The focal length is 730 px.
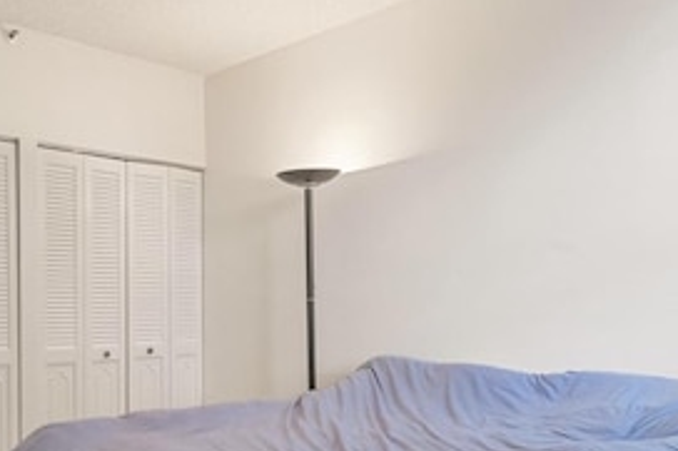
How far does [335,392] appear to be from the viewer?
9.70 ft

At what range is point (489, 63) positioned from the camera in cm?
348

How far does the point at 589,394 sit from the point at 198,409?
1.34 m

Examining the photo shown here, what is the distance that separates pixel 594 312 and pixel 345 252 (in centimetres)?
122

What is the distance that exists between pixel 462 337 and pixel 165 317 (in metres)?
1.73

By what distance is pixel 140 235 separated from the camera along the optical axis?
4108mm

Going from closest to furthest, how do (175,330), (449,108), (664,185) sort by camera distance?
(664,185)
(449,108)
(175,330)

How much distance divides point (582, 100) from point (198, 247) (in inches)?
88.5

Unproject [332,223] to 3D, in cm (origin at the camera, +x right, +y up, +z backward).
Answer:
(-6, 0, -392)

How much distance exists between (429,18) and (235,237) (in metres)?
1.58

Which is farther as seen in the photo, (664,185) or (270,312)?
(270,312)

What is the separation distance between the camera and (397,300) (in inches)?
143

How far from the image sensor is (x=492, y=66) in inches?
137

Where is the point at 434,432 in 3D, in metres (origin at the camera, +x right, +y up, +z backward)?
(0.30, -0.70, -2.50)

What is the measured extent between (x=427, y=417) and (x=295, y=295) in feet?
4.76

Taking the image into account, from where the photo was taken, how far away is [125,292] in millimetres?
3969

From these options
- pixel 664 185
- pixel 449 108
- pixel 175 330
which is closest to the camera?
pixel 664 185

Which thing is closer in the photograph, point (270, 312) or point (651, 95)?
point (651, 95)

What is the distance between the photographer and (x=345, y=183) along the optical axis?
12.8 ft

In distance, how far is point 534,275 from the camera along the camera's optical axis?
128 inches

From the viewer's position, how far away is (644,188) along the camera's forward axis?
3.06 metres

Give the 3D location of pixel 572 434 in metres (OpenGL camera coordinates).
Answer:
(0.66, -0.63, -2.30)
